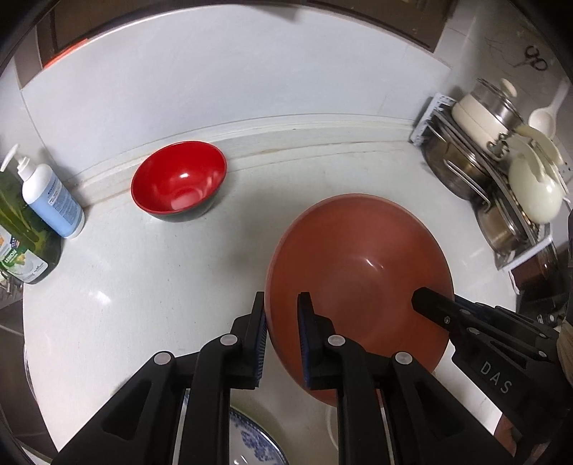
I need the actual distance from the point at x=136, y=254 to the point at x=379, y=112, not the on-screen one. No need to be exact.
19 in
distance camera the point at x=450, y=218
No need to be exact.
14 in
What's the distance to the point at x=379, y=112 from the camera position? No need to be exact.
14 in
For the log: distance between the point at x=450, y=218 and the point at x=140, y=133? No need to be exact.
22 in
Find the depth of the point at x=136, y=254. No need to be exact.
9 in
